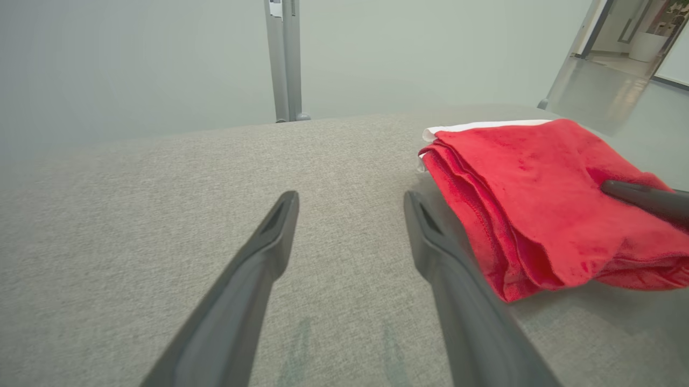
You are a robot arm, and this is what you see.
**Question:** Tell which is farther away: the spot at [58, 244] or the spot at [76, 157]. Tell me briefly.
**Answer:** The spot at [76, 157], it's more distant.

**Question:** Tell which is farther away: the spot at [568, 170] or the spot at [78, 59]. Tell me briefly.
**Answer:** The spot at [78, 59], it's more distant.

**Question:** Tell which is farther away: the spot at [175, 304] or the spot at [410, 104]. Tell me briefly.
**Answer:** The spot at [410, 104], it's more distant.

